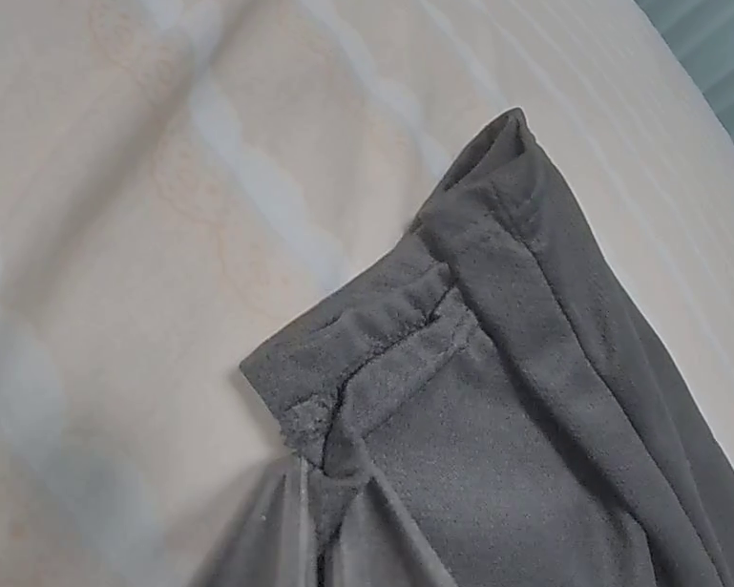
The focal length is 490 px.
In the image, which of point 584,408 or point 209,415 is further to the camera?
point 584,408

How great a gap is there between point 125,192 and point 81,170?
0.037 feet

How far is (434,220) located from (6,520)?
5.04 inches

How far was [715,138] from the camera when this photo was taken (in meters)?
0.747

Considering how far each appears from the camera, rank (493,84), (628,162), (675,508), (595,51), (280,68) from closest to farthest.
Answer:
1. (280,68)
2. (675,508)
3. (493,84)
4. (628,162)
5. (595,51)

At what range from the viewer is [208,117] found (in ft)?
0.405

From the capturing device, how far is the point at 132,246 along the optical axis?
99 mm

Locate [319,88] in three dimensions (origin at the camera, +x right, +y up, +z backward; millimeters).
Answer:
(-15, 68, -155)

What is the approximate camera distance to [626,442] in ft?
0.555

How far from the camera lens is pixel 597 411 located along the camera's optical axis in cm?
16.6

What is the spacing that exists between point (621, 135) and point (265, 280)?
0.339 meters

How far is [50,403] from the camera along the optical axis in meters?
0.079

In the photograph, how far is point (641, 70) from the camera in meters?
0.552

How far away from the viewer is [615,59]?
18.23 inches

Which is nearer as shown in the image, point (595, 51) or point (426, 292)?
point (426, 292)

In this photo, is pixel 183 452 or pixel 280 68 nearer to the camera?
pixel 183 452

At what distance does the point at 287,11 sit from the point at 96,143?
97mm

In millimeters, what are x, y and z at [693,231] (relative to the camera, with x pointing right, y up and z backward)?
(274, 43, -378)

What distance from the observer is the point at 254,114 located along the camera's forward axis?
0.438 ft

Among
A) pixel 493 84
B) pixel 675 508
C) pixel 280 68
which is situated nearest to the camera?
pixel 280 68

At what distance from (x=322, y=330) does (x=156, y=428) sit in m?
0.042

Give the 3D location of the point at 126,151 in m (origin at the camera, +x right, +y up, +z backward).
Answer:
(-0.055, 0.032, -0.103)

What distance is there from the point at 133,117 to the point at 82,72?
0.059ft
